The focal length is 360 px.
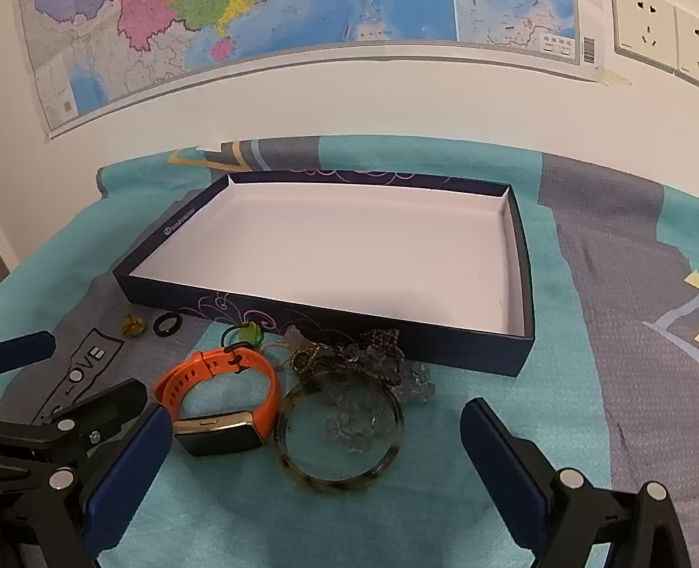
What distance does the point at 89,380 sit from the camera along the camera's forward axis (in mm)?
194

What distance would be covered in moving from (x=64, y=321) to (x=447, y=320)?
12.67 inches

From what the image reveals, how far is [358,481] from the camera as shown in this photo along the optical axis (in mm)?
139

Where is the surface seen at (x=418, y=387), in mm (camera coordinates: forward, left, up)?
(178, -37, -54)

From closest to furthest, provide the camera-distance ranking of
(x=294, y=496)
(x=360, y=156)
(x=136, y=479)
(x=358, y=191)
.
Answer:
1. (x=136, y=479)
2. (x=294, y=496)
3. (x=358, y=191)
4. (x=360, y=156)

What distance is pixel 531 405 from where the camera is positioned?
0.163m

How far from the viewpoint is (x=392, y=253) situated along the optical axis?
273 mm

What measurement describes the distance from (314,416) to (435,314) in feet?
0.325

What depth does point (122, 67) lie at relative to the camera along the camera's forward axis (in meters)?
0.390

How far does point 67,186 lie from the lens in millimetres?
593

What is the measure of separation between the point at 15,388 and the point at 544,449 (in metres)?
0.376

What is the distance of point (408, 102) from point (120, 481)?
40.2 centimetres

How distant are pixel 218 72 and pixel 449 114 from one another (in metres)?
0.291

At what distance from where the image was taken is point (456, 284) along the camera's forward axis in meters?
0.241

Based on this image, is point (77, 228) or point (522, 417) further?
point (77, 228)

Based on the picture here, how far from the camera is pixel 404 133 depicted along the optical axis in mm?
378

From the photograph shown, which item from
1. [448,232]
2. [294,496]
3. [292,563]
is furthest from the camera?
[448,232]

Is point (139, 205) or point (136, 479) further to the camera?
point (139, 205)

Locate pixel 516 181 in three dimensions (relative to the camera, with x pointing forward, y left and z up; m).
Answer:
(0.347, -0.183, 0.113)

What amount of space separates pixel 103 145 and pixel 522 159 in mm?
659

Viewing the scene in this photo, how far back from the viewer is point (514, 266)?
23.8cm

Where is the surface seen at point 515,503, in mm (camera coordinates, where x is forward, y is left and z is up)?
(70, -43, -54)
